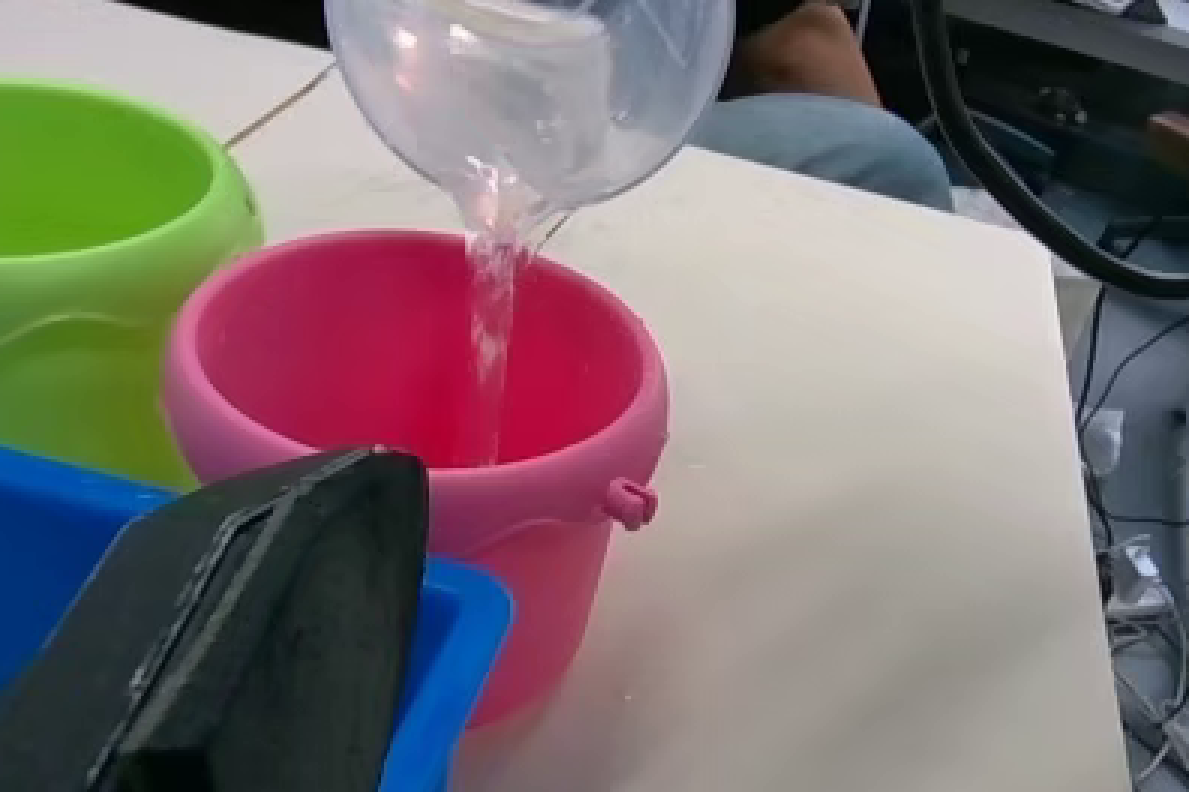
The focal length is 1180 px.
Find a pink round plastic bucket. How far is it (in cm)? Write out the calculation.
Position in the image: (322, 343)
Edges: (255, 252), (603, 561)
Span in the image = sqrt((603 - 255)^2 + (561 - 252)^2) = 465 px
Actual span: about 10.8 cm
Depth = focal length * actual span / span in the image = 1180 * 10.8 / 465 = 27.4 cm
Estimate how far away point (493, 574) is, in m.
0.25
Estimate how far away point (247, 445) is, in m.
0.23
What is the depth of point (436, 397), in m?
0.32
